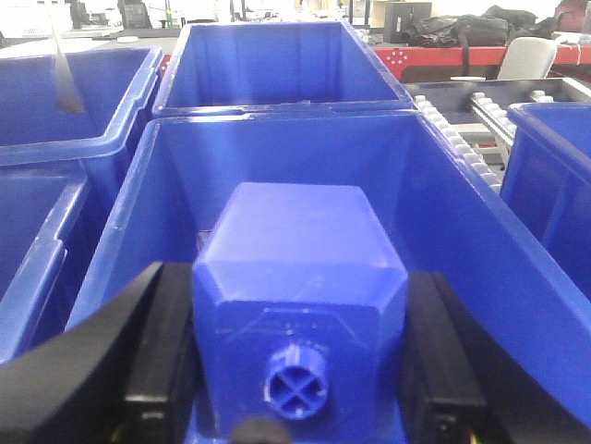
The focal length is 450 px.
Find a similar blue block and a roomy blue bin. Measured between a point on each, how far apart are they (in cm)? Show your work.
Similar blue block: pixel (300, 296), depth ~ 7.8 cm
Roomy blue bin: pixel (448, 226), depth ~ 48.4 cm
Gap in the image plane ~ 17.1 cm
Depth gap = 48.4 - 7.8 = 40.6 cm
Distance = sqrt(gap in the image plane**2 + depth gap**2) = sqrt(17.1**2 + 40.6**2) = 44.1 cm
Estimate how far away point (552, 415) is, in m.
0.07
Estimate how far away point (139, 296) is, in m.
0.09
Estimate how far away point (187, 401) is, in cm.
8.7
